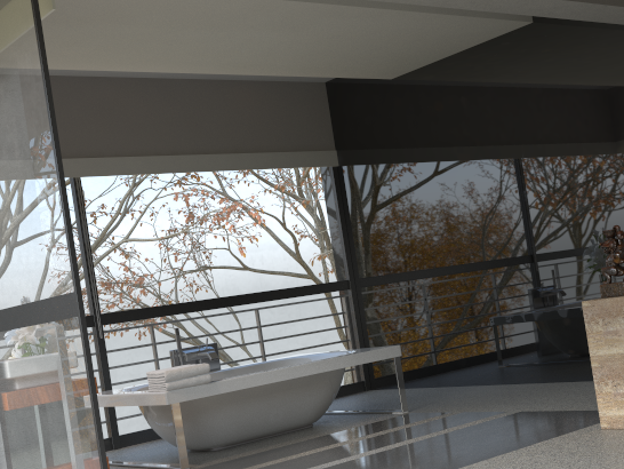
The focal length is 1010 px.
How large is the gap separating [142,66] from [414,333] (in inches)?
134

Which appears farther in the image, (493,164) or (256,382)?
(493,164)

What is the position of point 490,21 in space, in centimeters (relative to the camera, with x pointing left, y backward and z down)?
(-133, -754, -159)

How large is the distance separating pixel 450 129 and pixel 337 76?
1064 mm

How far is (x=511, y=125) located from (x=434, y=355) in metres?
2.21

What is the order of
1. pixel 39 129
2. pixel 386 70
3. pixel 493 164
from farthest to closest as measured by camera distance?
pixel 386 70 > pixel 493 164 > pixel 39 129

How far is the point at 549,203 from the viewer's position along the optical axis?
25.4 ft

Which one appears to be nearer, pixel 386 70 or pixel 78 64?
pixel 78 64

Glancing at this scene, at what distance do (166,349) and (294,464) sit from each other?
4.23m

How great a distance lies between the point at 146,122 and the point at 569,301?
3798 millimetres

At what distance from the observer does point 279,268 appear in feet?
36.8

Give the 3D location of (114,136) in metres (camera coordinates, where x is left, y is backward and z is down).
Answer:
(1.60, -8.51, -0.79)

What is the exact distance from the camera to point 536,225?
787cm

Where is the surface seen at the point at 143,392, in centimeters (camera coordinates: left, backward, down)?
(108, -660, 102)

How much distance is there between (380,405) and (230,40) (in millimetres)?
3149

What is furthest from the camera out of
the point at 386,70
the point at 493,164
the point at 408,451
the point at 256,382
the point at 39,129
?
the point at 386,70

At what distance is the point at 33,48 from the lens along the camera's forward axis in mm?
5124

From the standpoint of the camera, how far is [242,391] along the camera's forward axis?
272 inches

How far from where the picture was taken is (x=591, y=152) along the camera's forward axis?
24.2 ft

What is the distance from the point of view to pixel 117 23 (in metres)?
6.40

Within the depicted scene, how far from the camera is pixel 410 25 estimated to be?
7.37 meters

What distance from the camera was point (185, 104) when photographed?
894 cm

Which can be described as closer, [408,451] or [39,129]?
[39,129]
